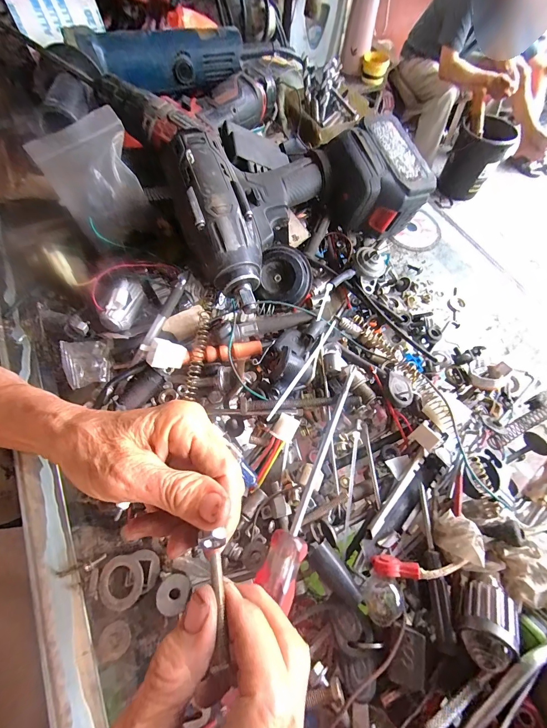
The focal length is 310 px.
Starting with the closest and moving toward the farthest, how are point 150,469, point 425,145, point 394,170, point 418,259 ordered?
point 150,469, point 394,170, point 418,259, point 425,145

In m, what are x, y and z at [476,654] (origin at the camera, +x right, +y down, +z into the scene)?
(0.117, 0.168, 0.179)

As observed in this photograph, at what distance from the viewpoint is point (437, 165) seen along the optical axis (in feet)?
7.420

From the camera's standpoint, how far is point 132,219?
323 millimetres

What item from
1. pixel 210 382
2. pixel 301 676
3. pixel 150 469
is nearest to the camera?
pixel 301 676

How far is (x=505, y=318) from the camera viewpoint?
34.6 cm

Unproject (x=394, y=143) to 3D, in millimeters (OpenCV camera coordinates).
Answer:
(130, -237, 333)

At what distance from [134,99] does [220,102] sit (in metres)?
0.100

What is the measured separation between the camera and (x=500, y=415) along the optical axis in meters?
0.282

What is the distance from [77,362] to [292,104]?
19.11 inches

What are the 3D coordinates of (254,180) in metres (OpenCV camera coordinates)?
(-0.019, -0.184, 0.312)

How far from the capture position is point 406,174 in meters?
0.323

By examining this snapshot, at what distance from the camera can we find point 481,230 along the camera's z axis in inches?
77.05

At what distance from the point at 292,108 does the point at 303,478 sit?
0.537 meters

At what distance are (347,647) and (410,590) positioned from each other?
5.4 centimetres

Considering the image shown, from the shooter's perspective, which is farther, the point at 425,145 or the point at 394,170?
the point at 425,145

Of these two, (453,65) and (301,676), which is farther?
(453,65)

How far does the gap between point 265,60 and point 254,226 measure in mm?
456

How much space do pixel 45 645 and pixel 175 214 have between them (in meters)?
0.380

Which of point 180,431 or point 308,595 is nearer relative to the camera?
point 180,431

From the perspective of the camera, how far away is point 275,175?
317 mm

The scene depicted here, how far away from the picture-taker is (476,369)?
310 mm

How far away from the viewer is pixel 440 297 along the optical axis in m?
0.354
